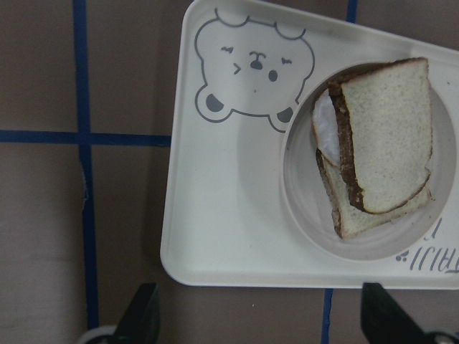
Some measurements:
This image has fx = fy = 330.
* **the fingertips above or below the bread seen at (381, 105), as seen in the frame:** below
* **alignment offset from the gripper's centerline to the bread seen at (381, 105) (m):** 0.115 right and 0.101 up
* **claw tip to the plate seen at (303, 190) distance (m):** 0.195
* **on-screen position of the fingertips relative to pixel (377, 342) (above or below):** above
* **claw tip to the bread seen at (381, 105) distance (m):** 0.206
